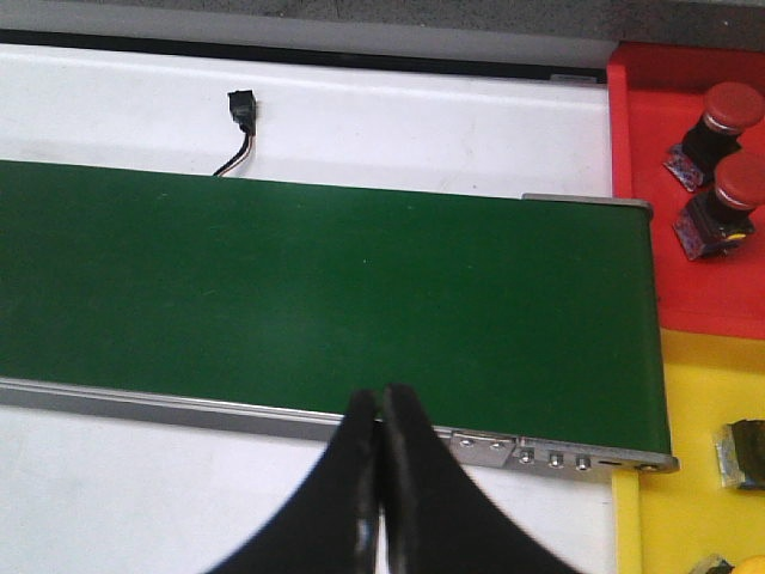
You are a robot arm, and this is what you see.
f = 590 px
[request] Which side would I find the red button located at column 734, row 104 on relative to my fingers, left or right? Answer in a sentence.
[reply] Measured against the claw, the red button located at column 734, row 104 lies right.
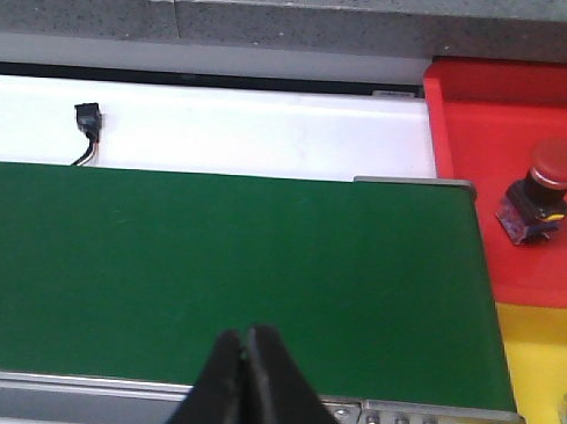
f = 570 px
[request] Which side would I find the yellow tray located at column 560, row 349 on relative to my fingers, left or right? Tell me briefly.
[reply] Measured against the claw, the yellow tray lies right.
